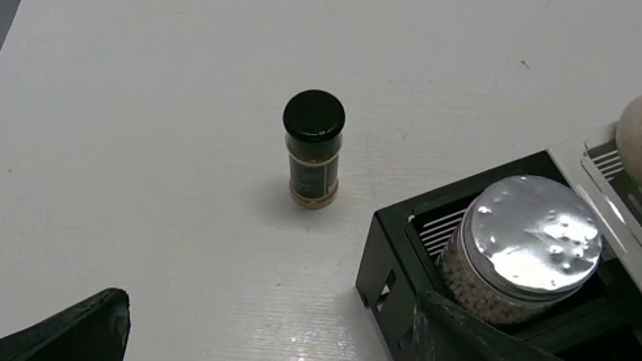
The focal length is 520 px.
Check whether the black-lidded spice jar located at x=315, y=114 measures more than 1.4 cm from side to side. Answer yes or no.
yes
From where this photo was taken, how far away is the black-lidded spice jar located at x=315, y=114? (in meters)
0.337 m
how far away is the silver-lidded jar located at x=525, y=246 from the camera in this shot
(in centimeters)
22.1 cm
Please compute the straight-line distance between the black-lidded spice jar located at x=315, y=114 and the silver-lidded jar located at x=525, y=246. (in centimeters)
16.7 cm
